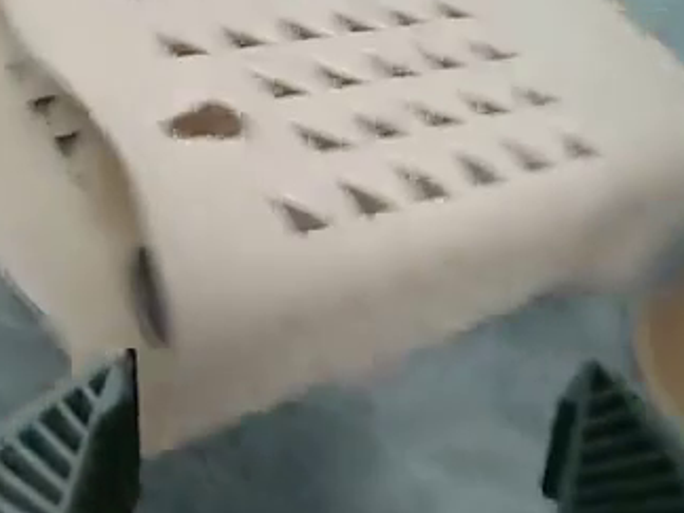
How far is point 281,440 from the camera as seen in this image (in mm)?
198

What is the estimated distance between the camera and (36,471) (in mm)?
100

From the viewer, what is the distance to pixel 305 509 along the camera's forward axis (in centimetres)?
19.1

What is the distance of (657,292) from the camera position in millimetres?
273

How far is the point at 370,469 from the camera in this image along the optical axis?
0.198m
